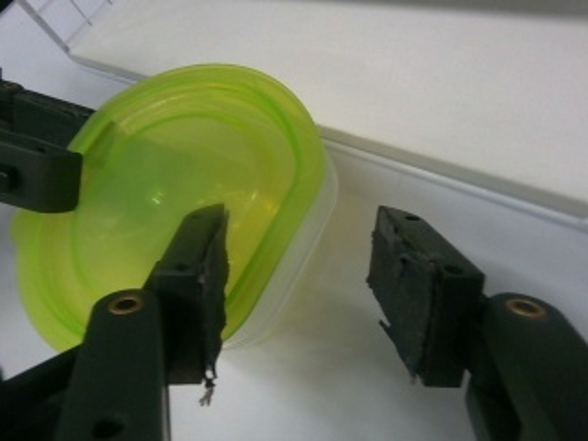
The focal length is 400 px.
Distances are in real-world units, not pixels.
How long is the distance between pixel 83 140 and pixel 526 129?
6.39 inches

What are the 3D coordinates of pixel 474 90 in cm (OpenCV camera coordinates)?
(7.1, -5.1, 16.4)

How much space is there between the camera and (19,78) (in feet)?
1.065

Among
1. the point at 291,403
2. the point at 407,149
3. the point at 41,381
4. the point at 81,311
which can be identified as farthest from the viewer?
the point at 407,149

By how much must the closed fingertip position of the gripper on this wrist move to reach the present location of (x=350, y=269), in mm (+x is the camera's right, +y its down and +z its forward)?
(22, 13, 46)

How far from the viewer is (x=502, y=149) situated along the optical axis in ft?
0.488

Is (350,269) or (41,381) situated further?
(350,269)

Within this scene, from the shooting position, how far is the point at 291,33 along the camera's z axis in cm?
21.6

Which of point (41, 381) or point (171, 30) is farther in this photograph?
point (171, 30)

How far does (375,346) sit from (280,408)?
40 millimetres

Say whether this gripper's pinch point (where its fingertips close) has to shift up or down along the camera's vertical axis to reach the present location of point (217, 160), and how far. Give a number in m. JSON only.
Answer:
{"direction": "up", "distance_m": 0.023}

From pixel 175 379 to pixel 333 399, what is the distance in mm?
78

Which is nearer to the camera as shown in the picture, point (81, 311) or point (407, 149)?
point (81, 311)

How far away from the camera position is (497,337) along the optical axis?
6.7 cm

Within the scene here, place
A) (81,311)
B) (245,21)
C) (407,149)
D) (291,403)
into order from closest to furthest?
(81,311) < (291,403) < (407,149) < (245,21)

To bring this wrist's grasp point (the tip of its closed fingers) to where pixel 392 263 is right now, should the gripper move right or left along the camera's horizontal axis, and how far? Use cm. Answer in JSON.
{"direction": "right", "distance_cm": 2.3}

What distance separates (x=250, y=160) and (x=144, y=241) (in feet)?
0.120

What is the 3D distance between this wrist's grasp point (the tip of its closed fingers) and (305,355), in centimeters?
5.5

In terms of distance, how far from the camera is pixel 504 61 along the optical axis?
16.6 centimetres

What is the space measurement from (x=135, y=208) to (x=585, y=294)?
14.7 cm

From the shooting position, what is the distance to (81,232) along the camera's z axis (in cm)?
13.1

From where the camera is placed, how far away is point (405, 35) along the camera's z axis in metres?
0.189

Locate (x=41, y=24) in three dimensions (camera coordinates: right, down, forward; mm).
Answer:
(-181, -140, 269)

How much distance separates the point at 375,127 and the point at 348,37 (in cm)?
6.1

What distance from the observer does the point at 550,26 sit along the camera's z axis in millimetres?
168

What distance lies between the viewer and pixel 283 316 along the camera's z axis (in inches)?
6.15

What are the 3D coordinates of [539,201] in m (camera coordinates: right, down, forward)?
(0.083, -0.007, 0.143)
